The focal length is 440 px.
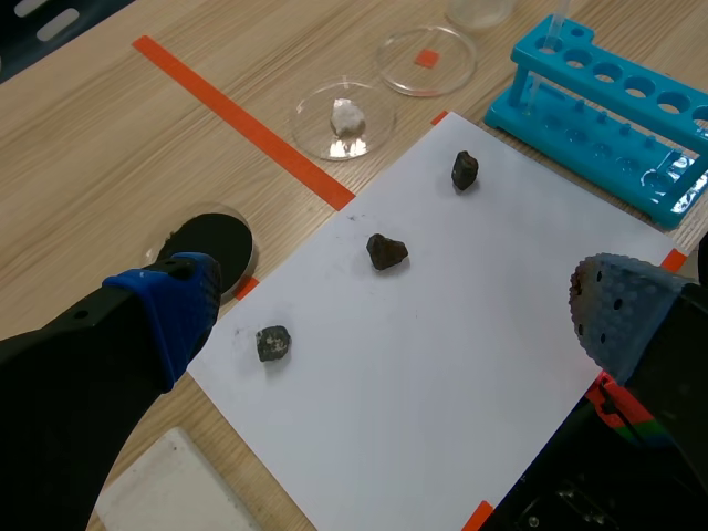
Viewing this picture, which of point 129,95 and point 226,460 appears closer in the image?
point 226,460

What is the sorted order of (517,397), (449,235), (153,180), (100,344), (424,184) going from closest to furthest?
(100,344) < (517,397) < (449,235) < (424,184) < (153,180)

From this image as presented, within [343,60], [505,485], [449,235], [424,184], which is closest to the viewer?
[505,485]

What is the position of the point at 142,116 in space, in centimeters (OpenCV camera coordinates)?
(-20.4, -14.9, 40.8)

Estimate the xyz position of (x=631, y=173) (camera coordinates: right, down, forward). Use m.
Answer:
(0.199, -0.073, 0.314)

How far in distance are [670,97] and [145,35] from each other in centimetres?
48.8

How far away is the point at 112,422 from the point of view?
0.253 feet

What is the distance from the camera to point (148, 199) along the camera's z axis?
1.191 feet

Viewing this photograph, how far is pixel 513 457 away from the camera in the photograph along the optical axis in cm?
25.2

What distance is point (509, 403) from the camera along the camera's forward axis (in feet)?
0.87

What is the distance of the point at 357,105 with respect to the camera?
0.39m

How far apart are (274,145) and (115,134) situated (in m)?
0.16

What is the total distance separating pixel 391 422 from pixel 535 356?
10.1 cm

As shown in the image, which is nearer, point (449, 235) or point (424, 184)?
point (449, 235)

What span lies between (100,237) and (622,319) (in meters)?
0.37

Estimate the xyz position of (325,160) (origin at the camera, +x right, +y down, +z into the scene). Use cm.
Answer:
(-2.7, -9.4, 36.3)

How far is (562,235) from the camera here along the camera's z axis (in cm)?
31.2

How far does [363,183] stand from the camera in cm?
34.9

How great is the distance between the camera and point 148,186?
0.37 m

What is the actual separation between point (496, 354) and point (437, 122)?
204mm

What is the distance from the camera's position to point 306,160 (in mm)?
365

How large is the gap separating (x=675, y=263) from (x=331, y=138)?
0.28 metres

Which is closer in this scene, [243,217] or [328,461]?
[328,461]
